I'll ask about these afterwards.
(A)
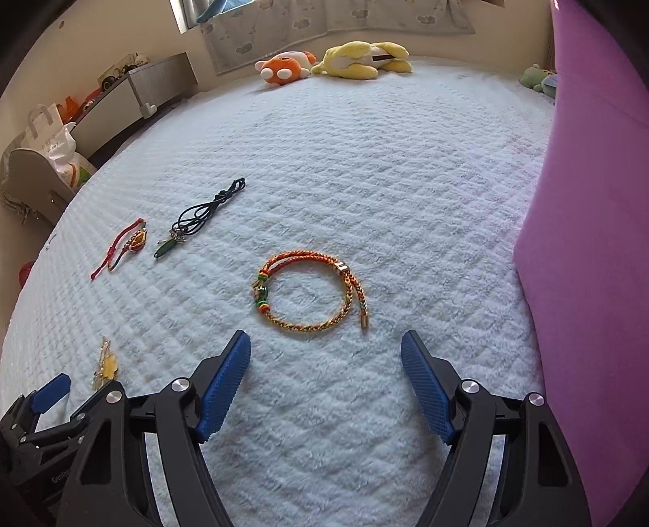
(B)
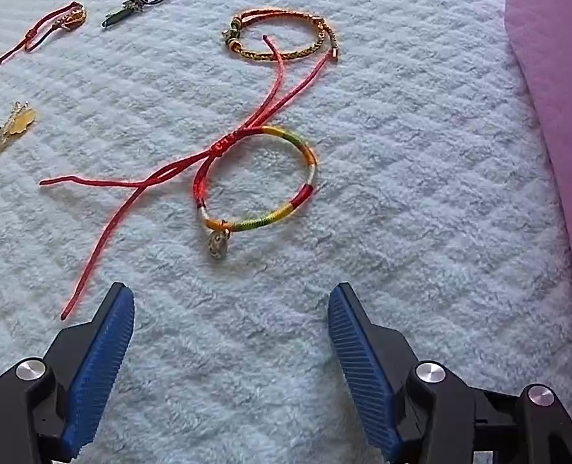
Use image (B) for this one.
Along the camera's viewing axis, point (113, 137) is 178 mm out.
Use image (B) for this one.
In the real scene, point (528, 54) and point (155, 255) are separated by 188 mm, point to point.
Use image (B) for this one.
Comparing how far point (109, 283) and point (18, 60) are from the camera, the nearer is point (109, 283).
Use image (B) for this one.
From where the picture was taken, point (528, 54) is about 149 mm away.
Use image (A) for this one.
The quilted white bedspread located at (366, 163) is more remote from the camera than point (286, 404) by 103 mm.
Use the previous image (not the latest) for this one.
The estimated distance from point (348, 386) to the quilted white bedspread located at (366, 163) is 186 mm.
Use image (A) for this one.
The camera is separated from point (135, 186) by 306 mm.
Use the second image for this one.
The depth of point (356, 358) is 95 mm.
